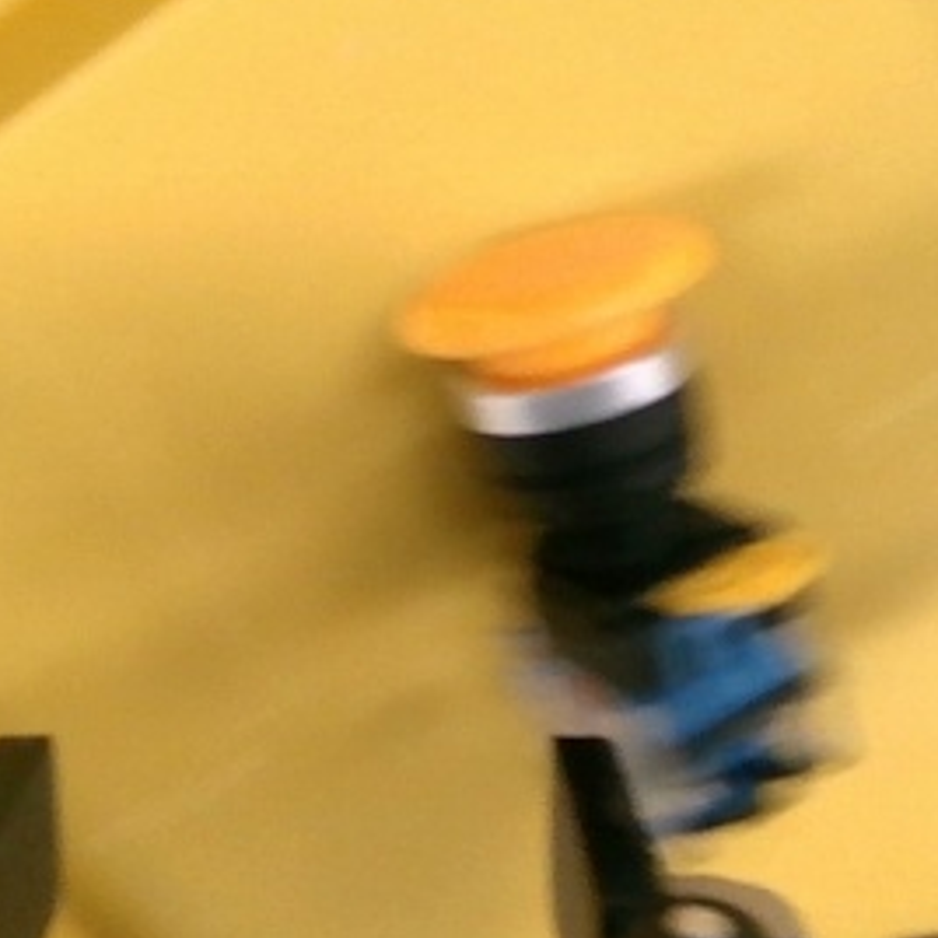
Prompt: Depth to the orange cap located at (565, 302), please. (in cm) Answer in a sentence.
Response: Looking through the camera, the orange cap located at (565, 302) is about 17.3 cm away.

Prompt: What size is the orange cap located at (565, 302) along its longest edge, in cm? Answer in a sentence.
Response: The maximum extent of the orange cap located at (565, 302) is roughly 4.2 cm.

